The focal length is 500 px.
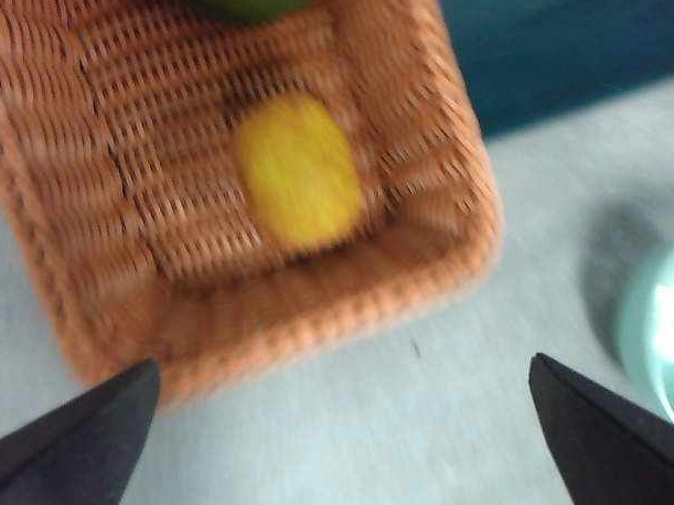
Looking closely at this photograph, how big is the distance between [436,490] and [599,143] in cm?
23.1

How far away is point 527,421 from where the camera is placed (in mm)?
300

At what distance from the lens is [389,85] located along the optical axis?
0.248 metres

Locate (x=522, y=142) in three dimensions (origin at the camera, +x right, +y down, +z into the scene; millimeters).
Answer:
(111, -66, 299)

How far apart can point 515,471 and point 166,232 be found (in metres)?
0.243

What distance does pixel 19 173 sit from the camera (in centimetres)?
20.1

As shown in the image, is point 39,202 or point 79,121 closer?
point 39,202

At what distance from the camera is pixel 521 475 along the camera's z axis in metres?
0.299

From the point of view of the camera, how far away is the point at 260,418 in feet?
0.906

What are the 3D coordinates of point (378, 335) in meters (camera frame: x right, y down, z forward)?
(0.024, 0.048, 0.286)

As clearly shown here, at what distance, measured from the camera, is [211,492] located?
0.894 feet

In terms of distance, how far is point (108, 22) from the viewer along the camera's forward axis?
0.842 ft

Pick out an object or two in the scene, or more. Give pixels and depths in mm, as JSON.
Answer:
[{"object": "yellow-brown fruit", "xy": [297, 172], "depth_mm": 223}, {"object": "basket", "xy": [428, 261], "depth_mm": 230}]

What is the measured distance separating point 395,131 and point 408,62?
0.035 meters

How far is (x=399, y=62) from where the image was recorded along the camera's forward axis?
0.239m

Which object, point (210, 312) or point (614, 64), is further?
point (614, 64)

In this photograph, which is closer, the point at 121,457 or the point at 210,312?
the point at 121,457

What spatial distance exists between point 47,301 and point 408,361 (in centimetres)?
18.4
